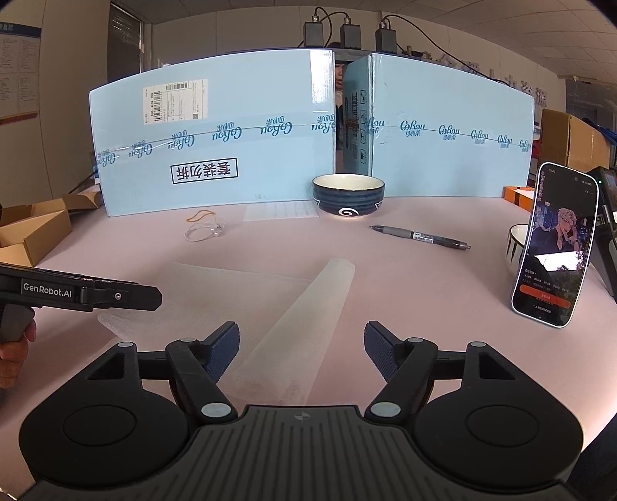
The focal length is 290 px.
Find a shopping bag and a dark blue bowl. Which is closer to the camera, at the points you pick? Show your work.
Shopping bag: at (247, 297), depth ≈ 26.8 cm
Dark blue bowl: at (349, 195), depth ≈ 40.0 cm
Comparison: 26.8 < 40.0
Closer: shopping bag
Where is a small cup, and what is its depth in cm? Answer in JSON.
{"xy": [517, 241], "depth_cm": 24.1}
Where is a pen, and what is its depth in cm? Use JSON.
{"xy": [420, 236], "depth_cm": 36.0}
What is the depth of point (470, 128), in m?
0.49
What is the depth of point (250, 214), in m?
0.47
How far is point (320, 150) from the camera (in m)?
0.49
